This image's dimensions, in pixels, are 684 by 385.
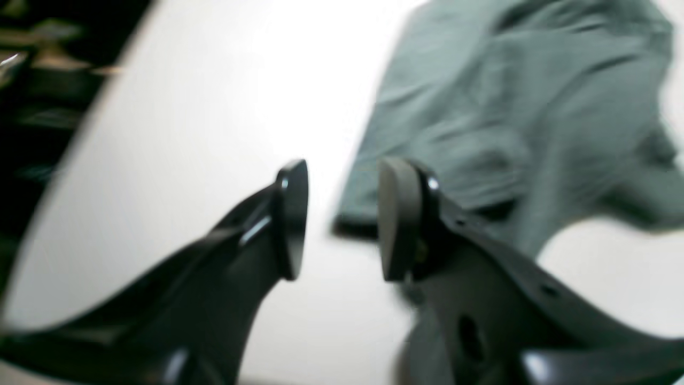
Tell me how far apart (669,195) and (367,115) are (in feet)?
0.97

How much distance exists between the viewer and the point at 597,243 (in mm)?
264

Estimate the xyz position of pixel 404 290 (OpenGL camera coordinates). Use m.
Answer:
(0.048, -0.080, -0.247)

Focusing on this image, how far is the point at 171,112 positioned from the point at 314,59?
6.67 inches

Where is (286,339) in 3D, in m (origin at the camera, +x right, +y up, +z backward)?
(-0.049, -0.115, -0.232)

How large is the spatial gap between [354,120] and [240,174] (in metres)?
0.13

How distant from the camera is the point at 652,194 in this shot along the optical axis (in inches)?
10.32

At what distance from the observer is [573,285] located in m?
0.25

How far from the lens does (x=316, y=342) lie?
23.2 cm

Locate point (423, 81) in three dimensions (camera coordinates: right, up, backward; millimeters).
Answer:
(76, 115, -290)

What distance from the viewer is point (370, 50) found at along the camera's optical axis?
34.6 cm

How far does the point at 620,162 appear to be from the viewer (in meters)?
0.25

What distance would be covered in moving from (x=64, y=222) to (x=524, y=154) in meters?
0.42

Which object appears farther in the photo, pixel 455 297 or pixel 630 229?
pixel 630 229

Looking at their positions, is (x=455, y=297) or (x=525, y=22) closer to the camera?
(x=455, y=297)

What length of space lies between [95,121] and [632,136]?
525mm

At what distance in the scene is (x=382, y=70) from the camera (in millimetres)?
336

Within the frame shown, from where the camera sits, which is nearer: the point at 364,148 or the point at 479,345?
the point at 479,345

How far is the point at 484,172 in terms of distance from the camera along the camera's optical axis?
254 millimetres

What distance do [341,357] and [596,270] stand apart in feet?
0.77

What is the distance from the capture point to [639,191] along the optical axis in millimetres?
262
